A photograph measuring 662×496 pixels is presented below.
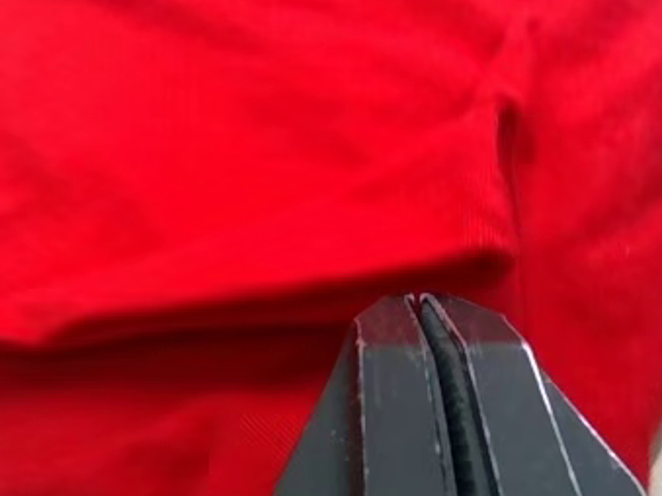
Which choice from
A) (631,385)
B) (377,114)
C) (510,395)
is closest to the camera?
(510,395)

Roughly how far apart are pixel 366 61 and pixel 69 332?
9.3 cm

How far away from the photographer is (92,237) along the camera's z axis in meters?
0.161

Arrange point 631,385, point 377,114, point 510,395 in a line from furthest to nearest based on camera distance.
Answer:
1. point 377,114
2. point 631,385
3. point 510,395

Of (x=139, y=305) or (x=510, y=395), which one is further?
(x=139, y=305)

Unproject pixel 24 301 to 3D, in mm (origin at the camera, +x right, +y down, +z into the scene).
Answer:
(-58, 10, 144)

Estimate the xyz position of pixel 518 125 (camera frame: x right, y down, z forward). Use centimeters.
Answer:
(3.9, -2.5, 16.1)

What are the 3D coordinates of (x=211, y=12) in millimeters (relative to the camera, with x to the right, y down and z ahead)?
(-30, -60, 196)

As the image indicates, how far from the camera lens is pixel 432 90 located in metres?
0.174

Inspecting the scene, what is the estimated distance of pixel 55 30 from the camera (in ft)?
0.661

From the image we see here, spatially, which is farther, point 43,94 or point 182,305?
point 43,94

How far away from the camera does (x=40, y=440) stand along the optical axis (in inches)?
5.23

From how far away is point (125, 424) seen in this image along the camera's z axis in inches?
5.21

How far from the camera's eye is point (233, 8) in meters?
0.197

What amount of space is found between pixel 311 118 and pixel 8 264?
0.238 ft

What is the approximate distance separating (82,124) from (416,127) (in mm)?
79

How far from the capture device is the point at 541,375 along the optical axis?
0.072 meters

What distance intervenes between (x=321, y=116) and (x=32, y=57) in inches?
3.13

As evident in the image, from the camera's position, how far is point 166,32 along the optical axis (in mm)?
196

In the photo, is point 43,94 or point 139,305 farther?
point 43,94

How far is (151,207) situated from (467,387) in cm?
11.0

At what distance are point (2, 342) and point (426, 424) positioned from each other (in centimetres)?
10.1

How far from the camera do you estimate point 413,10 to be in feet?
0.627
